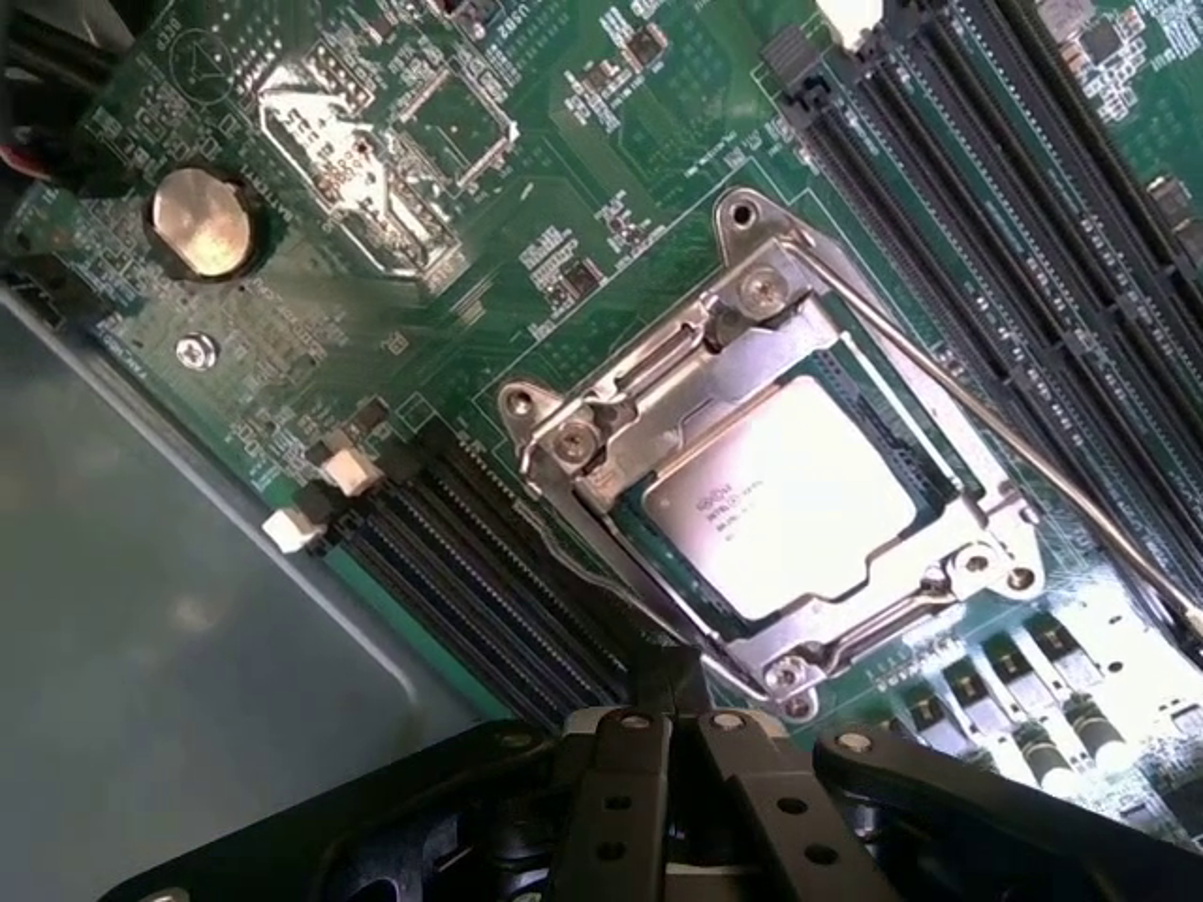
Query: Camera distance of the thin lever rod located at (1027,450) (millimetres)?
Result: 139 mm.
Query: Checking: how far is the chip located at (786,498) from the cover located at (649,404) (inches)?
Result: 1.3 in.
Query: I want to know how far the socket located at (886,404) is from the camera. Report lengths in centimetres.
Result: 13.8 cm.
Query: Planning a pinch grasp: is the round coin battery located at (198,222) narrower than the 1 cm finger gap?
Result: No.
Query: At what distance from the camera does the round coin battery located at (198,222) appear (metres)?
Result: 0.140 m.
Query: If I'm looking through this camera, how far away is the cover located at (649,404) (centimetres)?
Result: 14.2 cm.
